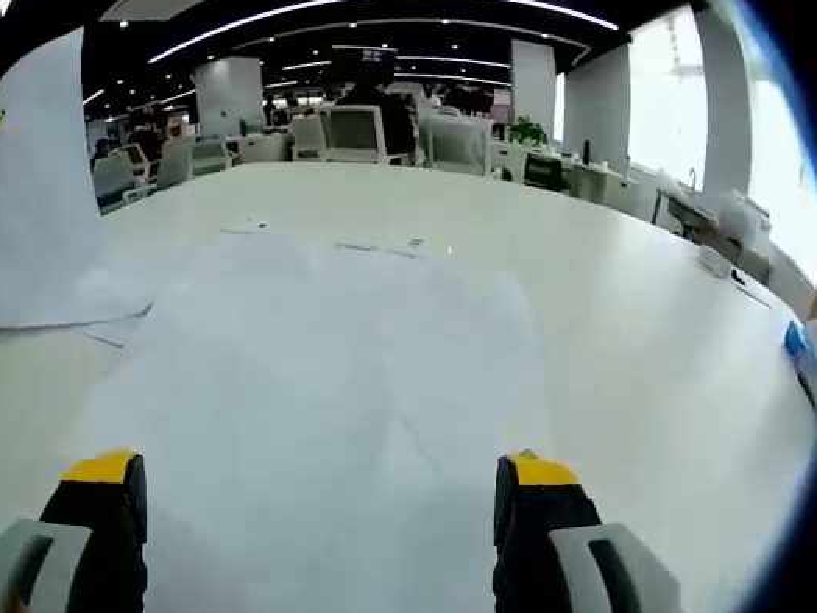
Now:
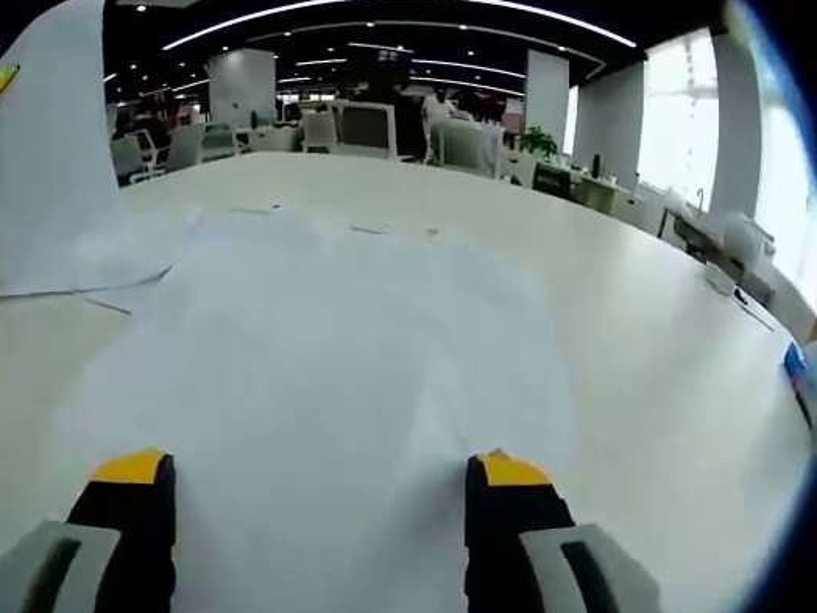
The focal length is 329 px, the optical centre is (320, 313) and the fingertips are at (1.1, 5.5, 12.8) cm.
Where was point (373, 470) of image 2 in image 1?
[354, 481]
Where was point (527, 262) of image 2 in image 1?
[516, 265]
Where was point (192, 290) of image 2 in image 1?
[181, 319]
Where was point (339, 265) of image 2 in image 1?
[322, 288]
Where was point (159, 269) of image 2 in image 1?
[148, 300]
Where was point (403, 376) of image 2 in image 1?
[382, 395]
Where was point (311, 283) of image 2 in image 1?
[294, 308]
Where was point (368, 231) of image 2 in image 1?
[354, 248]
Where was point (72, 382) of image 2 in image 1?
[70, 415]
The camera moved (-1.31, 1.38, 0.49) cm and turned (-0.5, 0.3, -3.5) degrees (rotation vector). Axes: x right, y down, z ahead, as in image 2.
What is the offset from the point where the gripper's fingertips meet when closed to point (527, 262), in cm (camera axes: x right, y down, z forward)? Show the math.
In image 1: (516, 265)
Lens distortion: too large to triangulate
Depth by eye: about 27.8 cm
Right of the camera: about 20.7 cm
Down from the camera: about -5.1 cm
Offset = (right, down, depth) - fingertips = (20.7, -5.1, 27.8) - (1.1, 5.5, 12.8) = (19.6, -10.6, 15.0) cm
Between the fingers? no
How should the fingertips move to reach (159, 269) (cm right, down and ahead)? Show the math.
In image 1: (148, 300)
Lens distortion: too large to triangulate
Depth by eye: about 25.9 cm
Right of the camera: about -13.9 cm
Down from the camera: about -3.9 cm
Offset = (right, down, depth) - fingertips = (-13.9, -3.9, 25.9) - (1.1, 5.5, 12.8) = (-15.0, -9.4, 13.1) cm
Between the fingers? no
